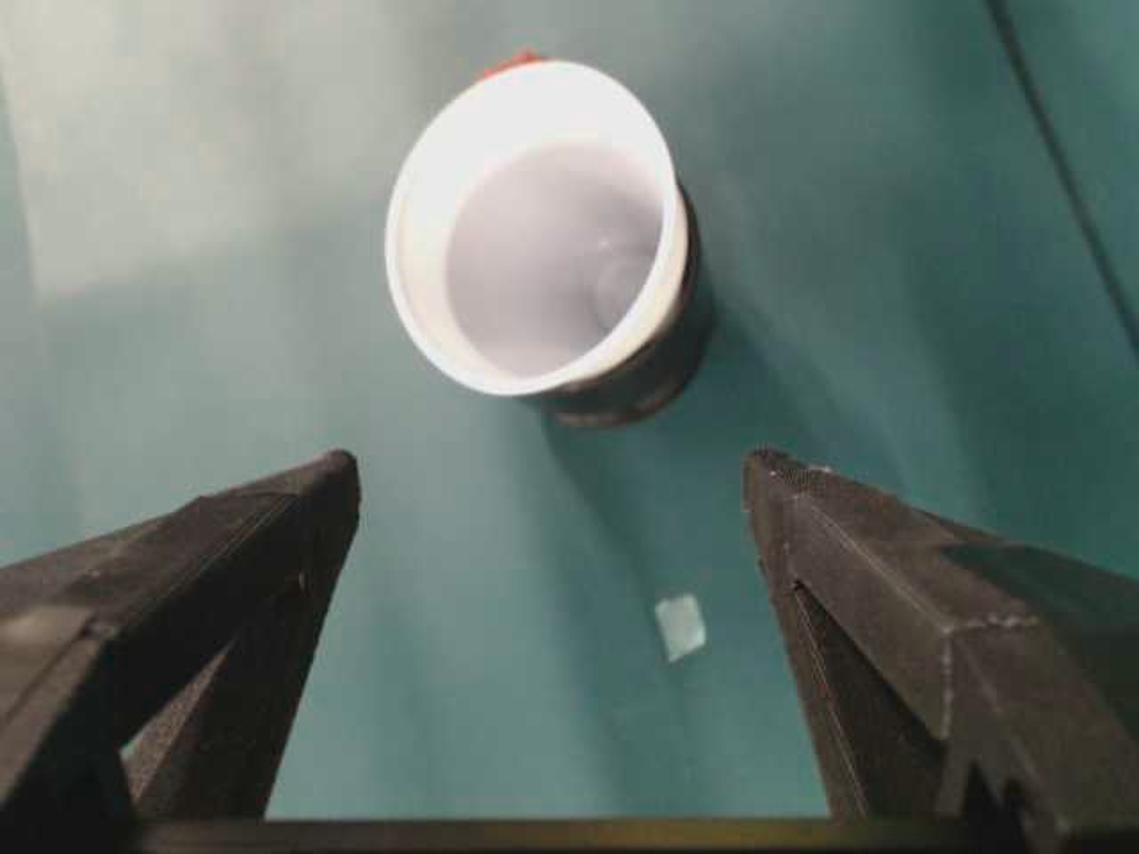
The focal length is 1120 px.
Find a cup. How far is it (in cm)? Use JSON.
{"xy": [534, 221], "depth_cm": 32.3}
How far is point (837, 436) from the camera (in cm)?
34.0
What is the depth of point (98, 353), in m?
0.396
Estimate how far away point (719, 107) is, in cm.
36.8
